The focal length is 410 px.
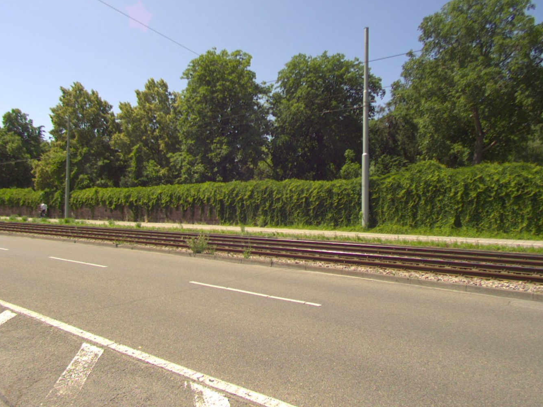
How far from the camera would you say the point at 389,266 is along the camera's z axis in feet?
34.7

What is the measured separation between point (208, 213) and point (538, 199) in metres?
18.9

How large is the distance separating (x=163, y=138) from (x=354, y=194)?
26482mm

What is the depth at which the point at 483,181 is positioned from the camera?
18.9 metres

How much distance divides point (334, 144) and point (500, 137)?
35.7 ft

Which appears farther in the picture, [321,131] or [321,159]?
[321,159]

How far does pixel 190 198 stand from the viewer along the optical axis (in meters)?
29.6

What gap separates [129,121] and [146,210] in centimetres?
1452

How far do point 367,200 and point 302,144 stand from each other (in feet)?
35.6

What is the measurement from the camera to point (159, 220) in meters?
32.2

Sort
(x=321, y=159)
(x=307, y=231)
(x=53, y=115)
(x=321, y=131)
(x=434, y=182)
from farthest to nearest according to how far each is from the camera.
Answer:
(x=53, y=115) → (x=321, y=159) → (x=321, y=131) → (x=307, y=231) → (x=434, y=182)

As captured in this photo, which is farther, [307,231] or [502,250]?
[307,231]

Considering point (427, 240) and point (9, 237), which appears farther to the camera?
point (9, 237)

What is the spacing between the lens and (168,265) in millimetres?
10437

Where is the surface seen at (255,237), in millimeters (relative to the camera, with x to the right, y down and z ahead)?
(-794, 1581, 19549)

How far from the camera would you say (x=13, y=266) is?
9526mm

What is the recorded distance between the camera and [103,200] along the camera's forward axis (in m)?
36.2

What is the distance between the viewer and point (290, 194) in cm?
2452

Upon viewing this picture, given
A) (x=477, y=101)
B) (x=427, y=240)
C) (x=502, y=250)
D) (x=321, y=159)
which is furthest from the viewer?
(x=321, y=159)

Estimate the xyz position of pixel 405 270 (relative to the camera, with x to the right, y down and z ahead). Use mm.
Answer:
(3177, 1574, 10119)

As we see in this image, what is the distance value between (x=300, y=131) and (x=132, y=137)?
2035 centimetres

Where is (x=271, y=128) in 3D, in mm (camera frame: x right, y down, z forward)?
(-90, -5914, 33082)

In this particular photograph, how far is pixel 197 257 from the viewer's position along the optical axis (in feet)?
39.3
